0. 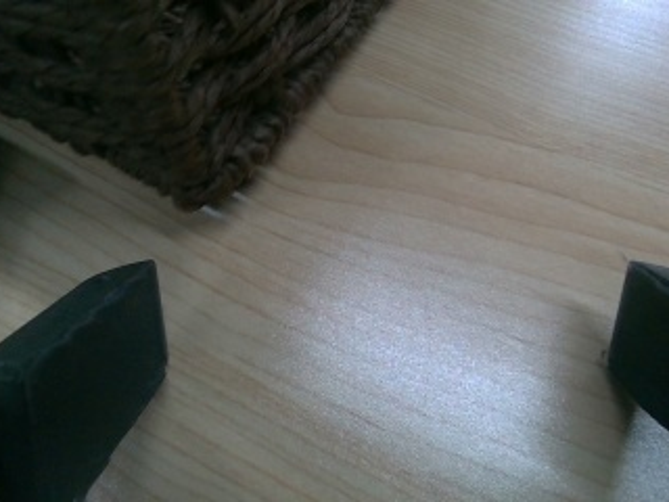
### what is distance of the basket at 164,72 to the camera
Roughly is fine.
78 millimetres

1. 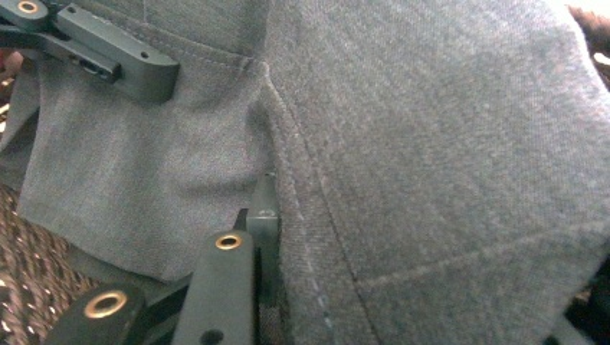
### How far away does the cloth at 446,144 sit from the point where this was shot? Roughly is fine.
61 millimetres

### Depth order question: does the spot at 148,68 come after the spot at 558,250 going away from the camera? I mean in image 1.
yep

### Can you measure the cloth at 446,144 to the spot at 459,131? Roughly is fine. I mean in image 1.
3 millimetres

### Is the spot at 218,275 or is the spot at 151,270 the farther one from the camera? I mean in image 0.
the spot at 218,275

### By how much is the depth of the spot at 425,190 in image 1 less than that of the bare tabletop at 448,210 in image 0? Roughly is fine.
54 millimetres

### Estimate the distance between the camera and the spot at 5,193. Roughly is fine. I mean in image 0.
120 millimetres

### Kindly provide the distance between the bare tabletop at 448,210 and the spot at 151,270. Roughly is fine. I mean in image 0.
71 millimetres

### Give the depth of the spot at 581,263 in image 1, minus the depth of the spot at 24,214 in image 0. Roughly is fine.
-66 millimetres

